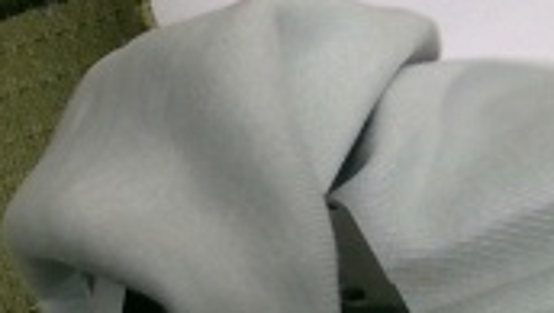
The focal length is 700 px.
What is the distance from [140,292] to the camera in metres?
0.087

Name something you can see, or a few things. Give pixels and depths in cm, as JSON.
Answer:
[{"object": "cloth", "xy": [256, 304], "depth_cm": 8.1}]

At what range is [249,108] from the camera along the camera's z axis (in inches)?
3.73

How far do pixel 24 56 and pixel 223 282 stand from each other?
37.2cm

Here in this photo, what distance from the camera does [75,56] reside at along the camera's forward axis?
1.384 feet

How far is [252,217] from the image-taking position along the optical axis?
0.289 feet

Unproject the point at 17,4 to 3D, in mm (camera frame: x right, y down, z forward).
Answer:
(-160, -93, 420)

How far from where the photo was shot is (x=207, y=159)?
0.310ft

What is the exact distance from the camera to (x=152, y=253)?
0.087 m

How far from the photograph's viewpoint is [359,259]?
0.313 feet

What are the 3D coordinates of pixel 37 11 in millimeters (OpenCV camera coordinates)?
(-149, -90, 423)

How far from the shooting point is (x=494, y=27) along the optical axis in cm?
48.5
